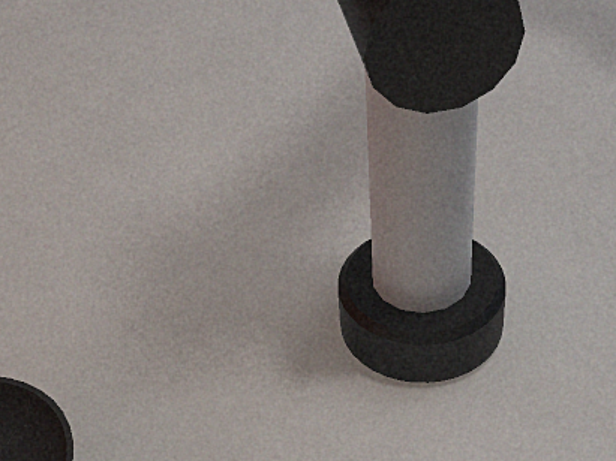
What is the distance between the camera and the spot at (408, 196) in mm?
501 mm

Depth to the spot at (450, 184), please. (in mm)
497 mm

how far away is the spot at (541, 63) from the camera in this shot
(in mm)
751 mm

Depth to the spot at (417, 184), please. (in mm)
495 mm

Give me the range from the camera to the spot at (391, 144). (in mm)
485 mm

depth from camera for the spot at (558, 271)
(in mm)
611 mm

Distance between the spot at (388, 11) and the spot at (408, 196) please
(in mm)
104 mm

